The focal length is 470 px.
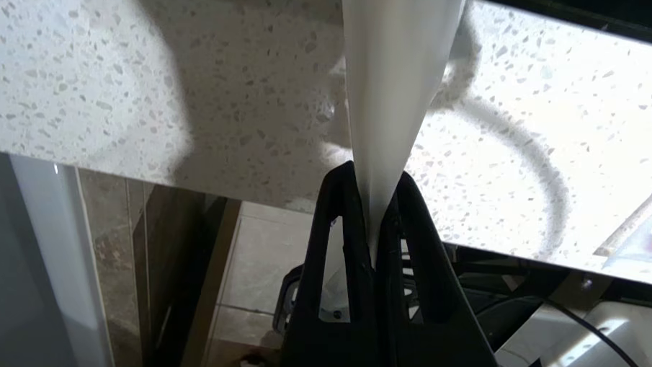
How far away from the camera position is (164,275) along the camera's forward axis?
977 millimetres

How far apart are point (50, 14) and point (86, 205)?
0.50 metres

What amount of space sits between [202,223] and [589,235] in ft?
3.96

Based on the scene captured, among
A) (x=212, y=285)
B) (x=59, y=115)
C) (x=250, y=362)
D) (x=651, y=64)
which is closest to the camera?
(x=651, y=64)

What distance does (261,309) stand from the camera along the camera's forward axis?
1754 millimetres

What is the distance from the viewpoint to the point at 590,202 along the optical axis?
0.796ft

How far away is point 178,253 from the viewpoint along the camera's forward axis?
1.09m

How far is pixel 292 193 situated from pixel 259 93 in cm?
6.2

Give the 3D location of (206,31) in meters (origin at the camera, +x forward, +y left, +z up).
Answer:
(0.192, 0.048, 0.061)

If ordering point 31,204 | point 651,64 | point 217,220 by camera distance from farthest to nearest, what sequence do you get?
point 217,220, point 31,204, point 651,64

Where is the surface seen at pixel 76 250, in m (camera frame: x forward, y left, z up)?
(0.668, 0.356, -0.096)

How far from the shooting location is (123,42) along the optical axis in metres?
0.20

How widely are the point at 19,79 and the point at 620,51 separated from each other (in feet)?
0.84

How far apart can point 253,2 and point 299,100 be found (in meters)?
0.05

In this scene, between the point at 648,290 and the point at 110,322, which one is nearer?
the point at 648,290

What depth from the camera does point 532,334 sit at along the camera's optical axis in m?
0.45

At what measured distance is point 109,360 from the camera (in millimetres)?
904

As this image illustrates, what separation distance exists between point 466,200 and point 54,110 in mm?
209

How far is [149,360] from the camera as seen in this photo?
0.99m

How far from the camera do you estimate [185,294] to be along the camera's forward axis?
1262 millimetres

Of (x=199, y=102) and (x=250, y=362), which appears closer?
(x=199, y=102)

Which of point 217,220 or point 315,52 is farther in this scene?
point 217,220

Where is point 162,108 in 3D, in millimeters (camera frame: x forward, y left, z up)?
(219, 76, 35)
